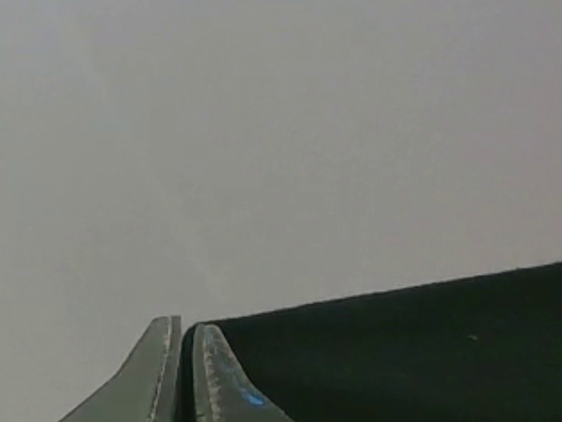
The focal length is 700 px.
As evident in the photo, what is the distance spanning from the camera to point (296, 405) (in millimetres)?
177

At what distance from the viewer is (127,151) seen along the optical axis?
1.786ft

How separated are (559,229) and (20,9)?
53.6 cm

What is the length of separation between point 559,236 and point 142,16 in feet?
1.519

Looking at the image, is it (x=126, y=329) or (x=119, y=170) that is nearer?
(x=119, y=170)

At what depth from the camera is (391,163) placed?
627 millimetres

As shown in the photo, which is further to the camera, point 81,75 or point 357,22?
point 357,22

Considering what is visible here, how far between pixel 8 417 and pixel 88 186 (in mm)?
243

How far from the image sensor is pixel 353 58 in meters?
0.573

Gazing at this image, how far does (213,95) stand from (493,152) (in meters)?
0.265

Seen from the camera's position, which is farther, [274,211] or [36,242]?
[274,211]

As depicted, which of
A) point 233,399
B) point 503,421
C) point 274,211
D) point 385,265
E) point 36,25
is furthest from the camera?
point 385,265

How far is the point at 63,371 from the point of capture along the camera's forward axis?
61.3 centimetres

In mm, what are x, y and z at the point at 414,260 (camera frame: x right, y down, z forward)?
(124, 47, 683)

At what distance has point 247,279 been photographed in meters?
0.634

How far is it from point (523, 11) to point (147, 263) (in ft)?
1.216

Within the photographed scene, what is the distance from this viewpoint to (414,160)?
63.2 cm

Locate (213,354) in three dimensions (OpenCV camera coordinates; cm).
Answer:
(-1.2, 2.5, 11.9)

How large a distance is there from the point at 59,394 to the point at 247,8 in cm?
37.8

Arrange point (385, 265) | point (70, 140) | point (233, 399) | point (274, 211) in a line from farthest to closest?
point (385, 265) > point (274, 211) > point (70, 140) > point (233, 399)

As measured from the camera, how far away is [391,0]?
563 mm

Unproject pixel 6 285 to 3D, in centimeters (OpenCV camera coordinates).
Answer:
(-22.7, 6.1, 55.7)

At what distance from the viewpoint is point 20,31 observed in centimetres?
48.0
